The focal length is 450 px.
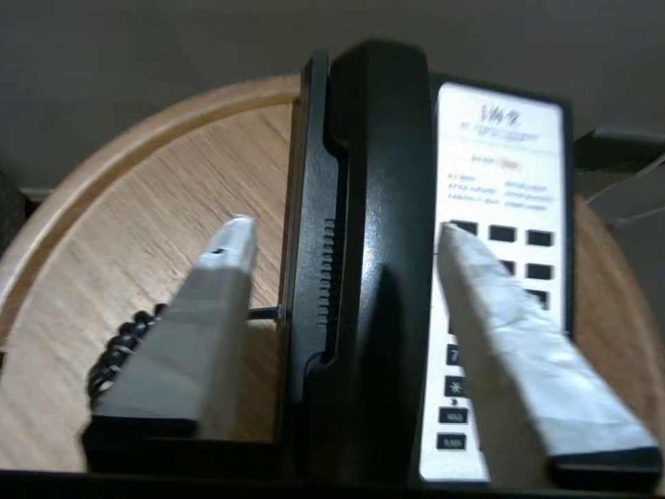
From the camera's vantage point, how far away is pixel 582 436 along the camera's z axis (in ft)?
0.233

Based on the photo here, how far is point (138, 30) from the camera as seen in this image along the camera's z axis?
34.0 centimetres

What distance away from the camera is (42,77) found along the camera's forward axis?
38.4 centimetres

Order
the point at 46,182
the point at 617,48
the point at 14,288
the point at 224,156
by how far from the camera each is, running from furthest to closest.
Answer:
the point at 46,182 > the point at 617,48 > the point at 224,156 > the point at 14,288

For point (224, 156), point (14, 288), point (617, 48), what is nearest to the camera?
point (14, 288)

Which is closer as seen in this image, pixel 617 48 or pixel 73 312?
pixel 73 312

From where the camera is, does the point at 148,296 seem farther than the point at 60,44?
No

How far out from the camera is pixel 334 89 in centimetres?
21.4

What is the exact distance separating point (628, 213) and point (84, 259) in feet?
3.456

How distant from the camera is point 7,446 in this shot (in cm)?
20.5

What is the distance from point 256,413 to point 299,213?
4.32 inches

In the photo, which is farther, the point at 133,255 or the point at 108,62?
the point at 108,62

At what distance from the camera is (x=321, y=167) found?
211 mm

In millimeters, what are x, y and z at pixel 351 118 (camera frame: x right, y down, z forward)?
(9, -59, 205)

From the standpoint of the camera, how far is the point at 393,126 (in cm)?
20.3

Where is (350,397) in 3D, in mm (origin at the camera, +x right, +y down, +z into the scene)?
(8, 61, 186)

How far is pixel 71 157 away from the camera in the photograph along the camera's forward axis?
546 millimetres

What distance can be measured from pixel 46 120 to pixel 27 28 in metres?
0.149

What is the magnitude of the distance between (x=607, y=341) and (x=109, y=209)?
1.060 feet

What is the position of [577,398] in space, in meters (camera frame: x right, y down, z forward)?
(0.041, 0.025, 0.078)

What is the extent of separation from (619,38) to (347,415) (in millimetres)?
384

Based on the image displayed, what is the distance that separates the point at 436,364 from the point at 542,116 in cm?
14.3

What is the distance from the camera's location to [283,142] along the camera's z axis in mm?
272
